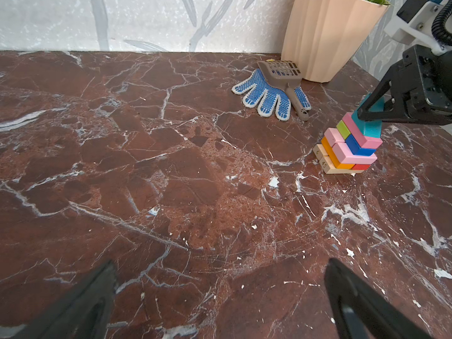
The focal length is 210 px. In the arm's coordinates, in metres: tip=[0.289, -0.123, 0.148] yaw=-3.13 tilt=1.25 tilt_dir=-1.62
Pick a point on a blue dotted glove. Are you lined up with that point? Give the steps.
Blue dotted glove: pixel (271, 98)
Where the gripper would land, going straight down: (187, 323)
Error right in the image ≈ 0.138 m
Error up in the image ≈ 0.356 m
Image right, in the arm's axes = (cos(yaw), sin(yaw)) = (cos(-3.13), sin(-3.13)) = (-1.000, -0.012)
Image up, in the arm's axes = (-sin(yaw), cos(yaw)) = (0.012, -1.000)
Move = error right × image right + error up × image up = 0.138 × (-1.000, -0.012) + 0.356 × (0.012, -1.000) = (-0.134, -0.358) m
Goal = tip + move = (0.289, -0.123) + (-0.134, -0.358) = (0.155, -0.481) m
Length of the move = √((-0.134)² + (-0.358)²) = 0.382 m
Lined up (within 0.02 m)? 0.382 ≥ 0.02, so no
